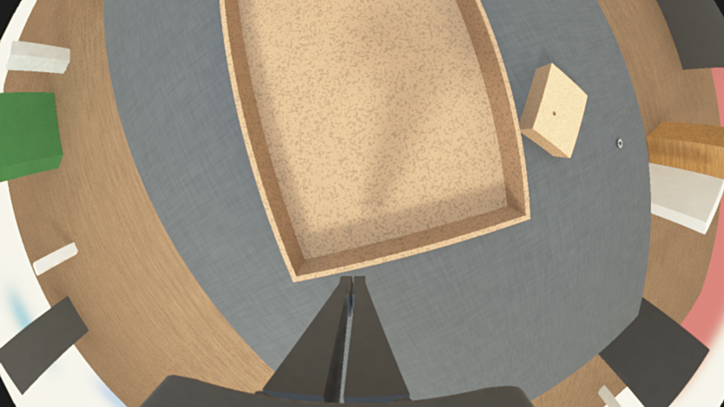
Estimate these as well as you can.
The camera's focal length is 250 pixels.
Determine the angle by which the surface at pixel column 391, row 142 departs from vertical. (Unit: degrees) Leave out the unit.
90
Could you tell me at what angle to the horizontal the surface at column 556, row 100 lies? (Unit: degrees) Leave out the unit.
0
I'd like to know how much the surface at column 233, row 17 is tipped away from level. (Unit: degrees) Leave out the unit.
90
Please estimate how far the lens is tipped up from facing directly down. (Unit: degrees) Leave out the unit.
13
